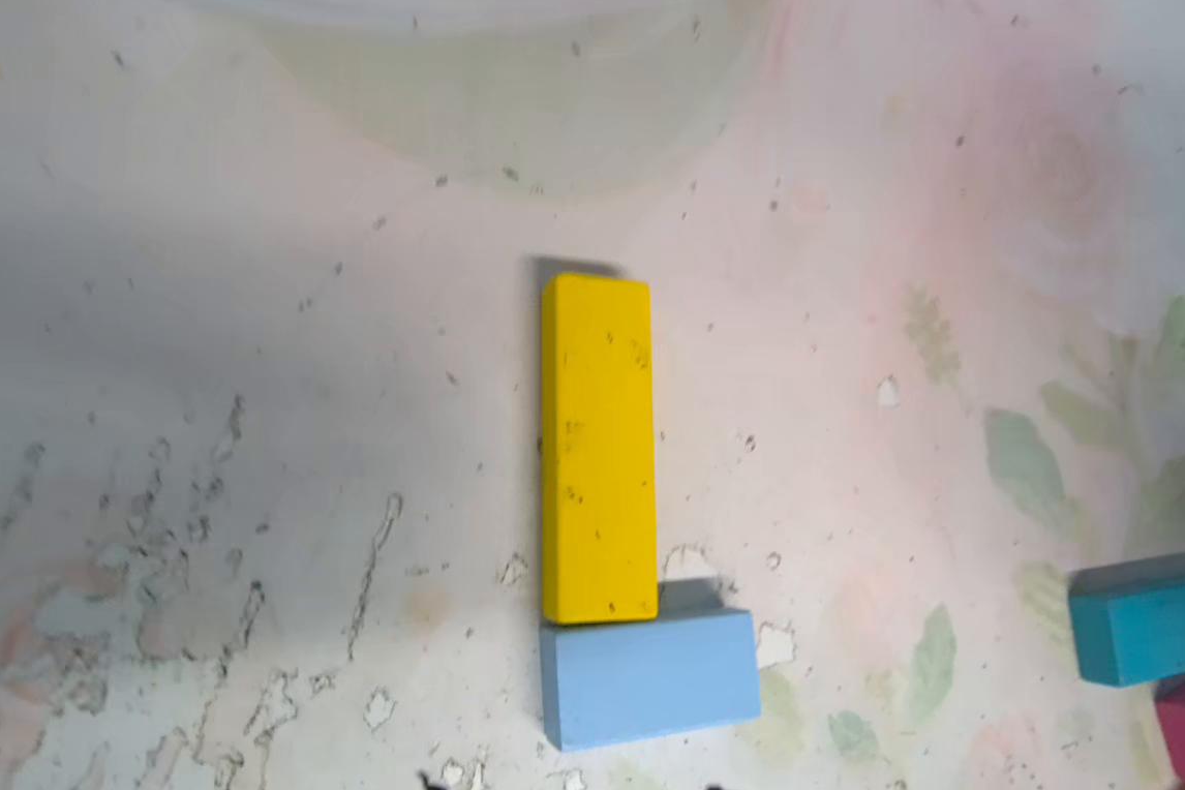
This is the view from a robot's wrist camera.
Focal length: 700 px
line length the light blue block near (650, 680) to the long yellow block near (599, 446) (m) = 0.060
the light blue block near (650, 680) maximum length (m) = 0.061
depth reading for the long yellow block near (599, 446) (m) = 0.192
